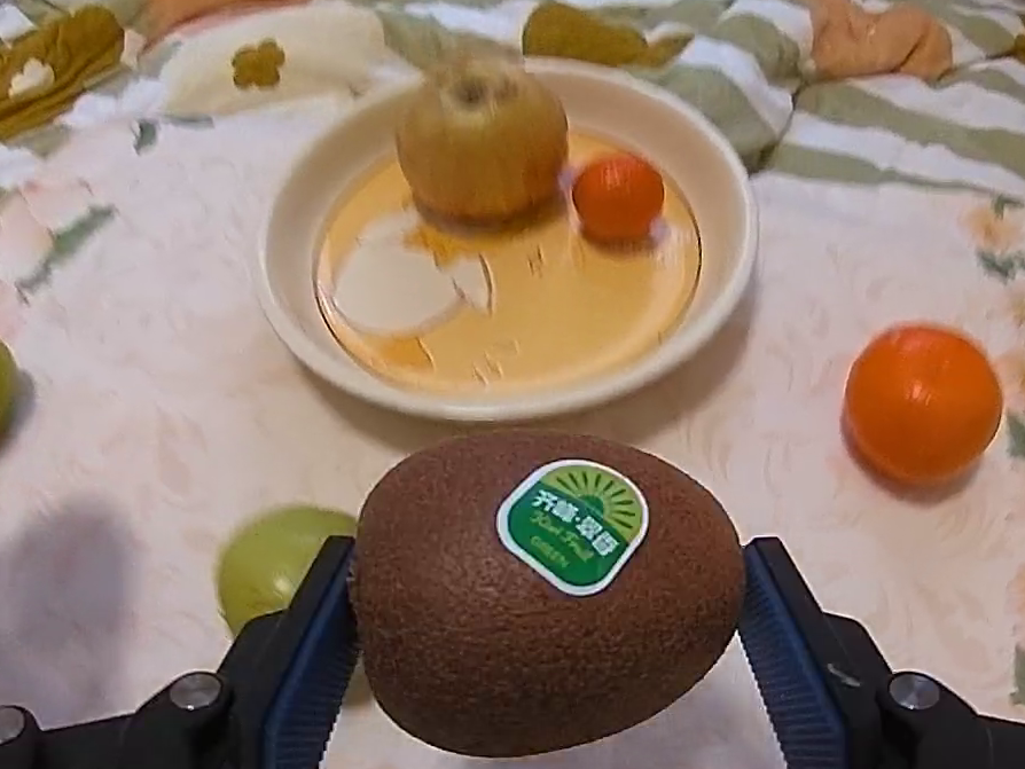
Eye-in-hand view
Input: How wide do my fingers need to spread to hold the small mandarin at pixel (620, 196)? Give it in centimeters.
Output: About 3.8cm.
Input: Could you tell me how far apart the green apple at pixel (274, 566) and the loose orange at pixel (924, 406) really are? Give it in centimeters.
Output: About 20.5cm.
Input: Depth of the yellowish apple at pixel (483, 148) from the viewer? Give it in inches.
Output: About 10.3in.
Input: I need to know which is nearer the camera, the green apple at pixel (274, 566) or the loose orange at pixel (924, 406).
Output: The green apple.
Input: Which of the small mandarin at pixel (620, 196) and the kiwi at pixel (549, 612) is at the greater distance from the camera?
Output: The small mandarin.
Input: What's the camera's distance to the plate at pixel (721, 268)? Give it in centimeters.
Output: About 26.1cm.
